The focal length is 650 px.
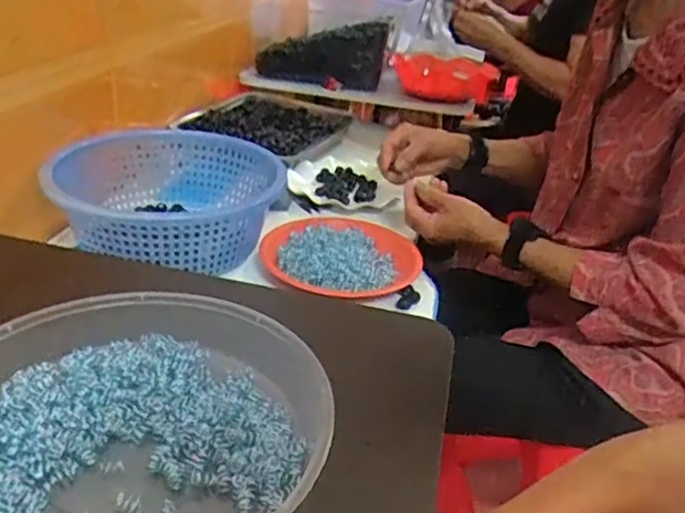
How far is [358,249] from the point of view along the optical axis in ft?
2.713

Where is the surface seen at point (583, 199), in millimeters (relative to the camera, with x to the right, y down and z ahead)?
(291, -69, 786)

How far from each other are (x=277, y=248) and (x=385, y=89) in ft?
2.462

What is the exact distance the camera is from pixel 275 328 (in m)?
0.454

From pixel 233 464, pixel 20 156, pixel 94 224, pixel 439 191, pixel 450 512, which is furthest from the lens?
pixel 450 512

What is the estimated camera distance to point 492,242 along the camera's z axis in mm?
831

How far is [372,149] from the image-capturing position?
130.3cm

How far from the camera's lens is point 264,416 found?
411 mm

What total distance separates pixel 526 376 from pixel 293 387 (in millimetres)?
458

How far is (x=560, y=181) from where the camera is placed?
0.849 metres

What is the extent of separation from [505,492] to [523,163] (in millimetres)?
745

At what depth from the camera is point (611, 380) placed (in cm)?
77.3

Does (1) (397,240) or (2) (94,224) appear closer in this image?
(2) (94,224)

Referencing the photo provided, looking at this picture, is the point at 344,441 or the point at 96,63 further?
the point at 96,63

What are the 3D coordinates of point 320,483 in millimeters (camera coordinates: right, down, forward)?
(-26, 269, 774)

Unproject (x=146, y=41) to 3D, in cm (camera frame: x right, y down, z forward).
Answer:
(-43.5, -47.6, 144.6)

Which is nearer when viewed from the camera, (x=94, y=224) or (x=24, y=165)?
(x=94, y=224)

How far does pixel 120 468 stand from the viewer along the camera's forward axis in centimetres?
37.4

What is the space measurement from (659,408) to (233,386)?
0.563 meters

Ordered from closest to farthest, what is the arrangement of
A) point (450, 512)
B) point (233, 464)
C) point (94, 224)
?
1. point (233, 464)
2. point (94, 224)
3. point (450, 512)

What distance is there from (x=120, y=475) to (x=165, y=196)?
0.619 m

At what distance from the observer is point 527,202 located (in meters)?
1.133

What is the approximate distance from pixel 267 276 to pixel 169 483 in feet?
1.365
